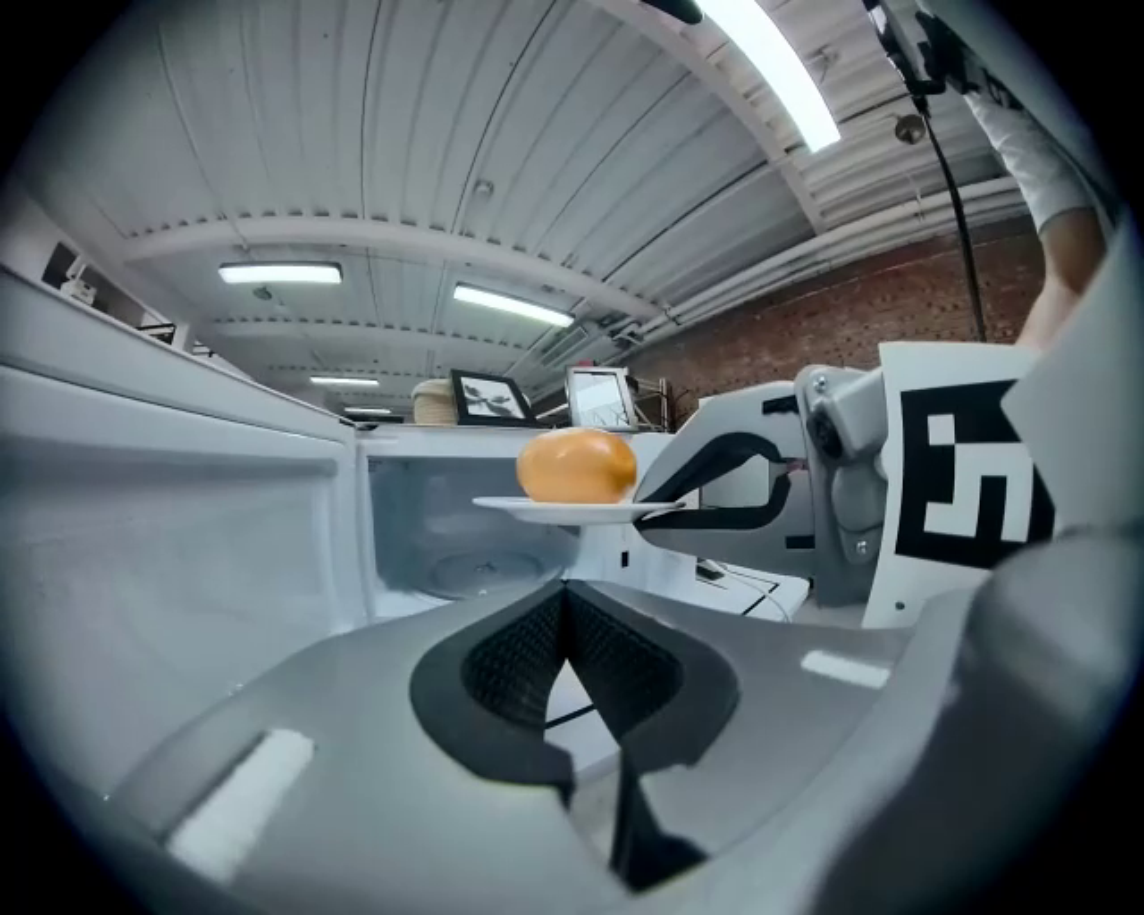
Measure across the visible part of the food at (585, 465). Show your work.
Actual span ≈ 8.1 cm
Edge pixels: (517, 465), (635, 465)
Apparent span = 635 - 517 = 118 px
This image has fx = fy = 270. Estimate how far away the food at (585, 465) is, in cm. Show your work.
Distance from the camera = focal length × actual span / apparent span = 270 × 8.1 / 118 = 18.5 cm
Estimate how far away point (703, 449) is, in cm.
13.3
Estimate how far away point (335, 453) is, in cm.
18.0
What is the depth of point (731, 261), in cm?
203.1
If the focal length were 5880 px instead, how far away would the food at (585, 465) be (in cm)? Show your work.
Distance from the camera = focal length × actual span / apparent span = 5880 × 8.1 / 118 = 403.6 cm
